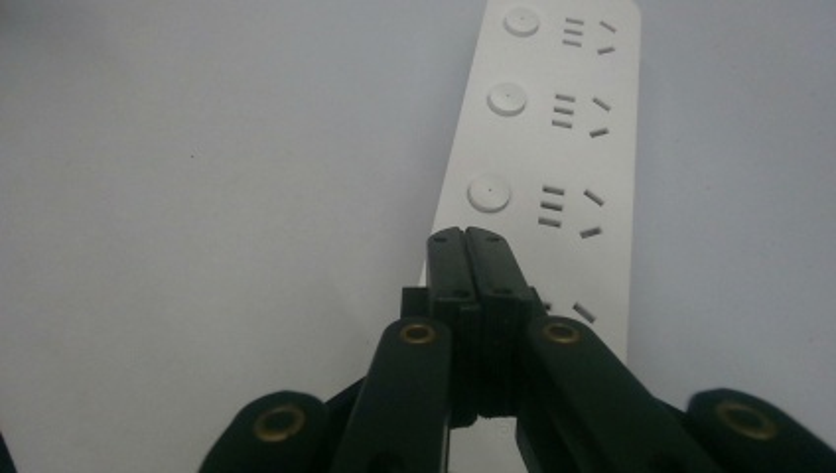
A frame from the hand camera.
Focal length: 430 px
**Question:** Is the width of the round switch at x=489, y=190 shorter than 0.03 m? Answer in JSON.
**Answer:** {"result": true}

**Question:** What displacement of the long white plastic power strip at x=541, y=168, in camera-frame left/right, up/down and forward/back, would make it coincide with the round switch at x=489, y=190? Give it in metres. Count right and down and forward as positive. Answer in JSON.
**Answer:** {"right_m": -0.019, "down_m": 0.008, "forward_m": -0.005}

